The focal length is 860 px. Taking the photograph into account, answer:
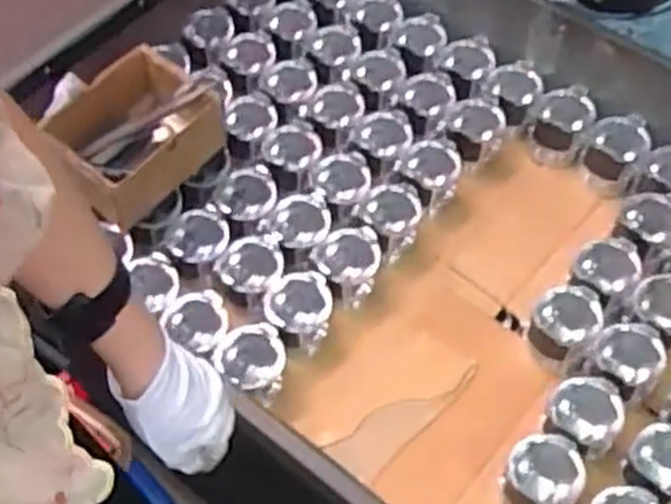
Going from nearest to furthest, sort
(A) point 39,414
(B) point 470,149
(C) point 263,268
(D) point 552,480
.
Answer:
1. (A) point 39,414
2. (D) point 552,480
3. (C) point 263,268
4. (B) point 470,149

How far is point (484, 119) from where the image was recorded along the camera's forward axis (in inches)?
49.14

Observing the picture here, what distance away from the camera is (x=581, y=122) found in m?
1.260

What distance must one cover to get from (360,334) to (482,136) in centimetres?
34.3

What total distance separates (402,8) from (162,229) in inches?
21.21

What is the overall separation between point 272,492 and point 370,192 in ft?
1.369

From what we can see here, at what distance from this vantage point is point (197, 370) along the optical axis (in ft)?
2.161

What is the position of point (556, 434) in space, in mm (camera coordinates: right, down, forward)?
(249, 206, 984)

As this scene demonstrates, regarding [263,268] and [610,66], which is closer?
[263,268]

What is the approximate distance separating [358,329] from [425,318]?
0.110m

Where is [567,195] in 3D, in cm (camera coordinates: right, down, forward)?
(33.3, -8.1, 126.8)

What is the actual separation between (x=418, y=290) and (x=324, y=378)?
191mm

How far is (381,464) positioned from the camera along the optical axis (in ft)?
3.376

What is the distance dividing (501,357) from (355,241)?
24.1 cm

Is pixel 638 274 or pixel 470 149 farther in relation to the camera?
pixel 470 149

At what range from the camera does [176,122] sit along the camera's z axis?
3.648ft

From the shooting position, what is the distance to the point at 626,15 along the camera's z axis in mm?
1297

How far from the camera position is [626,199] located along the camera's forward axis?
3.960ft

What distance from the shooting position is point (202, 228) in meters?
1.125

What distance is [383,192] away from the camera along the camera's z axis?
1.181 m

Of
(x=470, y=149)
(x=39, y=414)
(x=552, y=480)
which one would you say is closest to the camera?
(x=39, y=414)

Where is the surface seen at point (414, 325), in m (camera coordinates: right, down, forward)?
(0.107, 0.099, 1.176)

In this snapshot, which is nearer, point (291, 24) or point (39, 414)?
point (39, 414)
